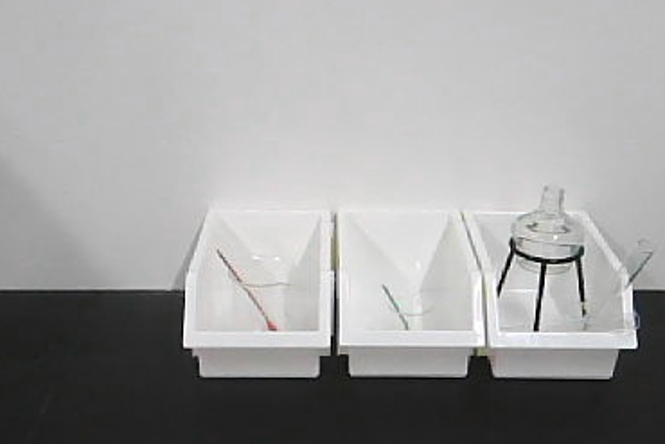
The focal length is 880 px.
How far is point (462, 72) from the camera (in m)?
1.038
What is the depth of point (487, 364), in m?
0.967
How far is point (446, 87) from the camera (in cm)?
104.3
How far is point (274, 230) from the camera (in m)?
1.105
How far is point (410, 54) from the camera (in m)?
1.029
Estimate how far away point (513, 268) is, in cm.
111.4
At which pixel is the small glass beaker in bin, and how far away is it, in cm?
(266, 272), 111.4 cm
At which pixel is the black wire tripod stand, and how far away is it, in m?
(576, 257), 1.045 m
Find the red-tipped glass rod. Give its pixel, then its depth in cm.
(268, 320), 106.3 cm
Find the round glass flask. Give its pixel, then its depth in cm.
(549, 241), 96.7 cm
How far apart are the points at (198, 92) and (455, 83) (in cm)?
30.4
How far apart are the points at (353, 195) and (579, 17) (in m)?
0.337
